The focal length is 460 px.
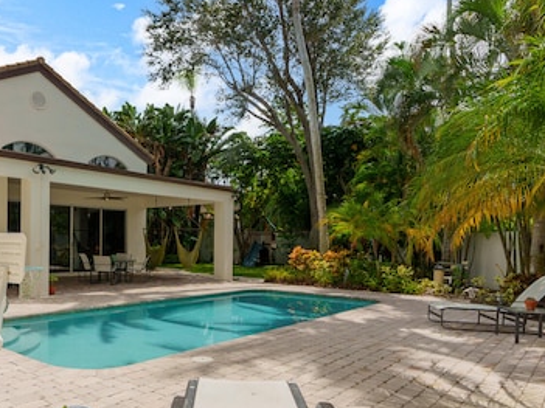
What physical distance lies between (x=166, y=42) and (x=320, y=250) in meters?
11.2

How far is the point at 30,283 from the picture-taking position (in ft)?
35.2

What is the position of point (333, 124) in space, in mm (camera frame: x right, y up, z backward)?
(2764, 3771, -23775)

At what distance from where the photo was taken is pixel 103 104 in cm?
2647

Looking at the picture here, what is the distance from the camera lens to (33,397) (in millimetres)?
4173

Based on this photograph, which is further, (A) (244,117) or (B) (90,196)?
(A) (244,117)

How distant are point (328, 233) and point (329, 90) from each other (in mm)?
7318

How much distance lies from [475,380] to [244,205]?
20.5m

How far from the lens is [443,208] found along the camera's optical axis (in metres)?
10.8

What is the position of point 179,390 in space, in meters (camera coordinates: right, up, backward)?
(-0.98, -1.96, -4.63)

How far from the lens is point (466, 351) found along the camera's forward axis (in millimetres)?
7393

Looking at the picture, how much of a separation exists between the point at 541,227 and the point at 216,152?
54.5 ft

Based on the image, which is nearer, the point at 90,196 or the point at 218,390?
the point at 218,390

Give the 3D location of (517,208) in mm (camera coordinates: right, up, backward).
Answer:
(4831, -150, -10243)

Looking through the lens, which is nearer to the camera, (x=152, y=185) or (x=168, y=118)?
(x=152, y=185)

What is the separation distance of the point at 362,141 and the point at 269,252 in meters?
7.69

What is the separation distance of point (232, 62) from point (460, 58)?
31.2ft

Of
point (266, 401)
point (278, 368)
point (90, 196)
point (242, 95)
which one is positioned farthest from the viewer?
point (242, 95)

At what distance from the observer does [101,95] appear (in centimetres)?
2636

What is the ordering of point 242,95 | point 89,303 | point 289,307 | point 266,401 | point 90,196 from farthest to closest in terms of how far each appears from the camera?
point 242,95
point 90,196
point 289,307
point 89,303
point 266,401

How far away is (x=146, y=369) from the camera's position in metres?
5.35

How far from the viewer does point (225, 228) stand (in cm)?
1678

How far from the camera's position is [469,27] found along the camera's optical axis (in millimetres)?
13774
